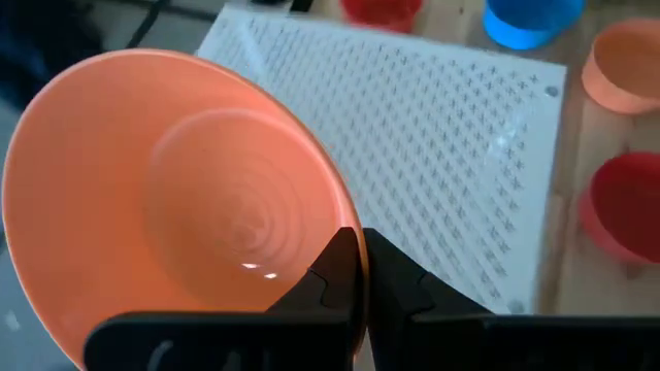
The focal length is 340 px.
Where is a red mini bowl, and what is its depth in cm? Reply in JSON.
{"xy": [620, 201], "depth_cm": 37.5}
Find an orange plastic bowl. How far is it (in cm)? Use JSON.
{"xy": [620, 72], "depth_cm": 41.7}
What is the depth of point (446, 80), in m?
0.306
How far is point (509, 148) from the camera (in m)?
0.273
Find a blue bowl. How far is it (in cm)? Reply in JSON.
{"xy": [523, 22], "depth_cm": 44.7}
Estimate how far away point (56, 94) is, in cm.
10.9
